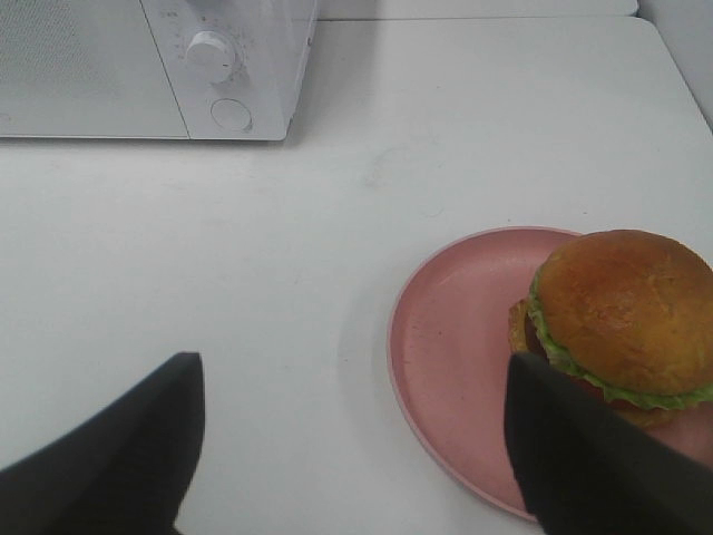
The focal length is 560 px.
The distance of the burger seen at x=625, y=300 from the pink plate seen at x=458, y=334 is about 13.2 cm.
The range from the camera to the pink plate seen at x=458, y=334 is 39.2 cm.
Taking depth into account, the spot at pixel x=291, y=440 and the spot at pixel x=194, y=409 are 26.5 cm apart.
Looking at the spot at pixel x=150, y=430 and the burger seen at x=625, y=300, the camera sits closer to the spot at pixel x=150, y=430.
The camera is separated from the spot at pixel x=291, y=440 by 35.5 cm.
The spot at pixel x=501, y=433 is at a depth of 34.8 cm.
